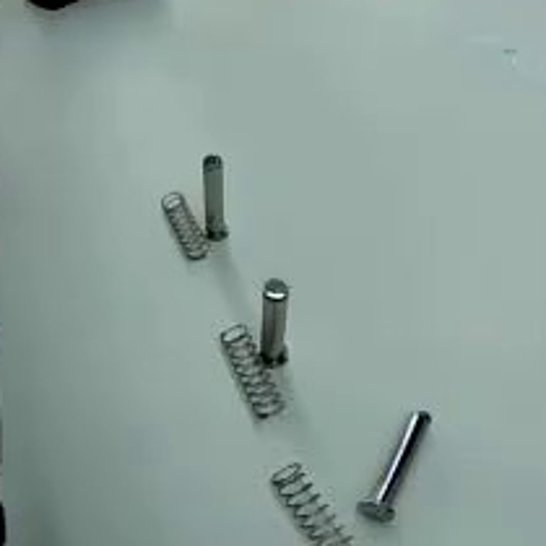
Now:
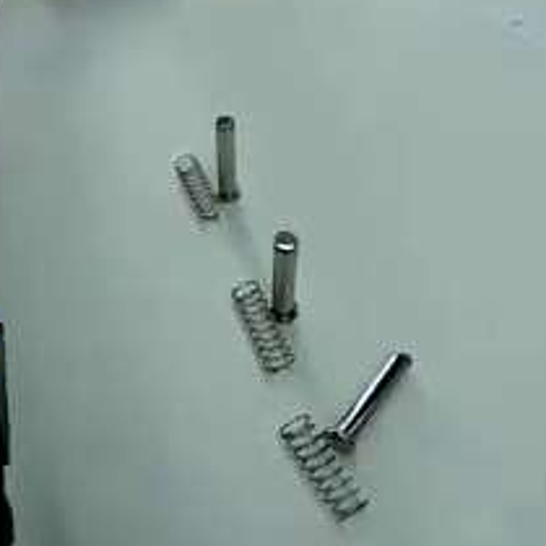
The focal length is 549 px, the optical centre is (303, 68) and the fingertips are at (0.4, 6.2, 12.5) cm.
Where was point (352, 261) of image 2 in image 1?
[342, 303]
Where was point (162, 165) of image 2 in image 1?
[150, 202]
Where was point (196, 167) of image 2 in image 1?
[182, 205]
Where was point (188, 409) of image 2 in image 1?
[176, 454]
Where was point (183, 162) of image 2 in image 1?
[169, 199]
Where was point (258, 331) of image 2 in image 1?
[247, 376]
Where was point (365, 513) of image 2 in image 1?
out of view
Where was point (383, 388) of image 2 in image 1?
[407, 450]
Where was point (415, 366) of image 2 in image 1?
[434, 421]
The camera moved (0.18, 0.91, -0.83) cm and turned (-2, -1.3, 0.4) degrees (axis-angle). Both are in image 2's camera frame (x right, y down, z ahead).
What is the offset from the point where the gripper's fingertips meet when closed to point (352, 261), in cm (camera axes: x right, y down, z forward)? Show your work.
Match in image 1: (342, 303)
Lens distortion: too large to triangulate
Depth: about 30.1 cm
Right of the camera: about 2.8 cm
Down from the camera: about 11.1 cm
Offset = (right, down, depth) - fingertips = (2.8, 11.1, 30.1) - (0.4, 6.2, 12.5) = (2.4, 4.9, 17.6) cm
Between the fingers? no
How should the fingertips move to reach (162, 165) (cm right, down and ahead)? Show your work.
Match in image 1: (150, 202)
Lens distortion: too large to triangulate
Depth: about 36.8 cm
Right of the camera: about -9.8 cm
Down from the camera: about 6.7 cm
Offset = (right, down, depth) - fingertips = (-9.8, 6.7, 36.8) - (0.4, 6.2, 12.5) = (-10.2, 0.5, 24.3) cm
Between the fingers? no
